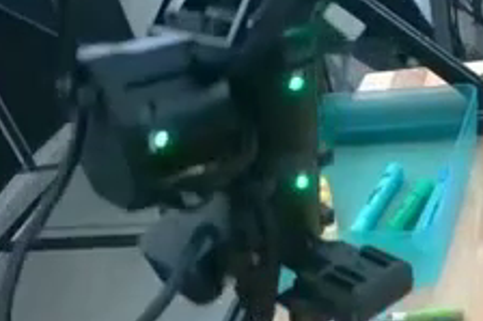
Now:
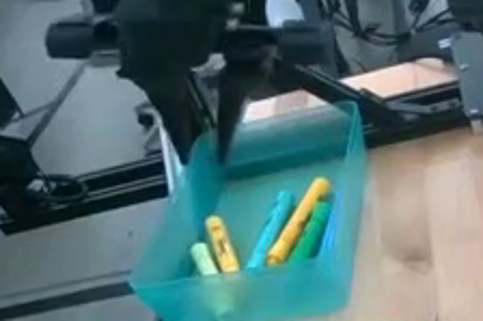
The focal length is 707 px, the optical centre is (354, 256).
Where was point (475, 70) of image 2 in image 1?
out of view
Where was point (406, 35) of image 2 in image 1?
out of view
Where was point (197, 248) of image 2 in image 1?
hidden
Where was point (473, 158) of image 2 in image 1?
out of view
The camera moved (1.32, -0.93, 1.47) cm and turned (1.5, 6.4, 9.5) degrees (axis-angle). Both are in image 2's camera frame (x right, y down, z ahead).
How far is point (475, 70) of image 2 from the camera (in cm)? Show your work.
Same point in image 1: out of view, so can't triangulate
Estimated depth ≈ 78.4 cm
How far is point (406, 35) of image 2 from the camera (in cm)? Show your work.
Same point in image 1: out of view, so can't triangulate
Estimated depth ≈ 271.6 cm
